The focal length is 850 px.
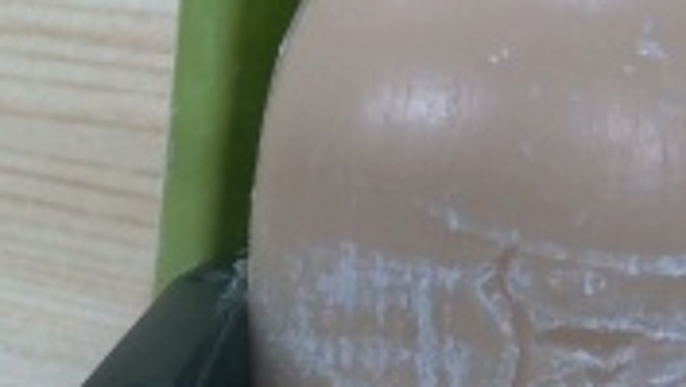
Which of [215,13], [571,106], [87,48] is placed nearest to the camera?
[571,106]

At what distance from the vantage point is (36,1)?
0.130 meters

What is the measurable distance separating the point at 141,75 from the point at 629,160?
0.270 feet

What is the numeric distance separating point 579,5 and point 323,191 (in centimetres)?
2.6

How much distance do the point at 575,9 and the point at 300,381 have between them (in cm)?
4.0

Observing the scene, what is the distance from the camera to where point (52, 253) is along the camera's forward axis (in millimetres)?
136

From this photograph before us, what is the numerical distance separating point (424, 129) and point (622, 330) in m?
0.024

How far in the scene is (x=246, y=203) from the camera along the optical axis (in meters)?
0.085

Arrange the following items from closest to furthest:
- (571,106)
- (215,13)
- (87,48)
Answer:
(571,106), (215,13), (87,48)

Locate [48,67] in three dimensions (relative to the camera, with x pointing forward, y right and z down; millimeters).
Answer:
(131, -41, -18)

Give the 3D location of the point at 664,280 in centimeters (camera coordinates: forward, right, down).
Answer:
(6.7, 2.7, 0.7)

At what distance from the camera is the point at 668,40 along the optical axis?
0.219 feet

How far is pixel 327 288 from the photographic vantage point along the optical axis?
0.073 m

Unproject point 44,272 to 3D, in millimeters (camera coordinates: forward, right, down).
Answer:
(137, -45, 13)

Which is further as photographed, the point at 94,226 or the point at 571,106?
the point at 94,226

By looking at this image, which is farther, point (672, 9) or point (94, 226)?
point (94, 226)

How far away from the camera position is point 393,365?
0.072 m

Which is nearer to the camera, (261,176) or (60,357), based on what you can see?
(261,176)

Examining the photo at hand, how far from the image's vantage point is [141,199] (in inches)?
5.18

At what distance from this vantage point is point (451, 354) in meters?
0.070

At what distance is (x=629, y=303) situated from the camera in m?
0.067
